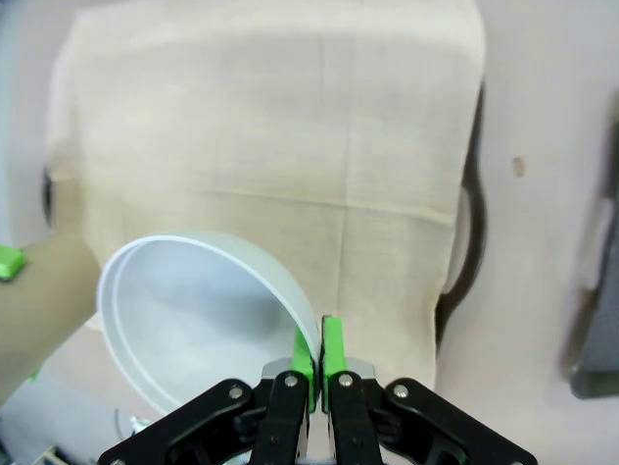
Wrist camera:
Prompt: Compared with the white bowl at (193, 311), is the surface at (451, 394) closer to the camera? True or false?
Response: False

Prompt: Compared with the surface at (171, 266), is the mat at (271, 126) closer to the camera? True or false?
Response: False

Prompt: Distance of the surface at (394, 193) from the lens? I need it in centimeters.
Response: It's roughly 26.1 centimeters from the lens.

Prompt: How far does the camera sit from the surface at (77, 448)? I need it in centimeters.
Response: 195.7 centimeters, roughly.

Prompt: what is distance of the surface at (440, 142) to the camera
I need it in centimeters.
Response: I'd estimate 24.0 centimeters.

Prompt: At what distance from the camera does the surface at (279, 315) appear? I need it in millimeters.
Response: Close to 162 millimeters.

